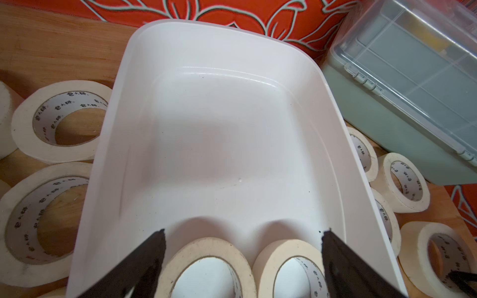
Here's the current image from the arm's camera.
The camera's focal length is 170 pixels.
How far should I advance the hand so its fingertips are level with the art tape near [411, 201], in inches? Number only.
7.2

Along the tool's pointing axis, how far past the tip is the roll near [67, 96], in inches? Number only.
6.8

Looking at the image, how far left or right of the fingertips is the roll near [67, 96], in inches? Number only. Use signs: + is right.
-9.5

Does pointing the jaws straight at the roll near [67, 96] require an upward or a downward shift in the gripper camera image?
up

